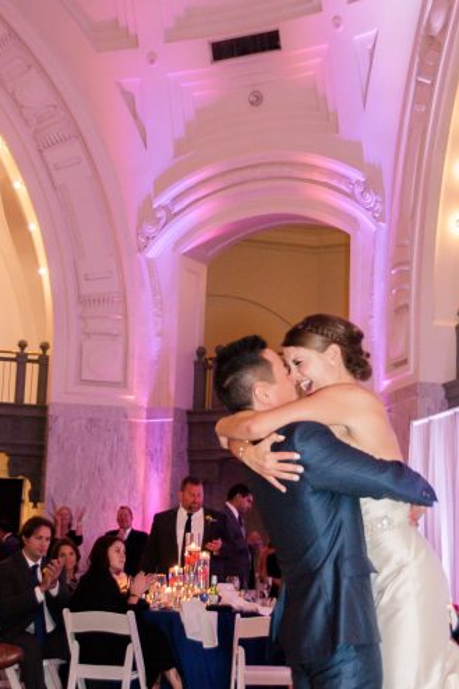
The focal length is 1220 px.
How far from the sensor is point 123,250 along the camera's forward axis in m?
18.9

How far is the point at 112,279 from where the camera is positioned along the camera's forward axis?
1890cm

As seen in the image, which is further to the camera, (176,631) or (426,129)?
(426,129)

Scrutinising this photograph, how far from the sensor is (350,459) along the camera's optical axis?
10.6 ft

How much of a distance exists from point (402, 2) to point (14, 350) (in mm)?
9832

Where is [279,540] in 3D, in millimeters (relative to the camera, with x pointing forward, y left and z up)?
(3433, -142, -552)

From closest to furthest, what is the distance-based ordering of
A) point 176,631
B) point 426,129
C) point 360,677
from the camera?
point 360,677 → point 176,631 → point 426,129

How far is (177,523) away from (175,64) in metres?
9.75

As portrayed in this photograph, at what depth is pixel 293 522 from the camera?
336 centimetres

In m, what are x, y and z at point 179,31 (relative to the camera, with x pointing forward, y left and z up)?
(18.41, 0.74, 4.68)

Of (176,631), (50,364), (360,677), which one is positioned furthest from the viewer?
(50,364)

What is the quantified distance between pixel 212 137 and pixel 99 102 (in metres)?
1.83

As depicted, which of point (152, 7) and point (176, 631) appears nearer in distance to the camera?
point (176, 631)

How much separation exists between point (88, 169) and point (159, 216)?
135cm

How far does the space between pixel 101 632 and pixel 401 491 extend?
5275 millimetres

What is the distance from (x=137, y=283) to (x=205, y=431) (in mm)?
2502

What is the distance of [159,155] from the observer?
18978mm

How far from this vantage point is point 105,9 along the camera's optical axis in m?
18.6

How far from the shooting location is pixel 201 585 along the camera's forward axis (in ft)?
28.8

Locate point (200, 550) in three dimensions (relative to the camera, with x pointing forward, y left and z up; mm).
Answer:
(9277, 219, -1560)

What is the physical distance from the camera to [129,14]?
18562 mm

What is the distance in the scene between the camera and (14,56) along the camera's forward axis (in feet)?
61.5

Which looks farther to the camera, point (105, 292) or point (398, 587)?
point (105, 292)
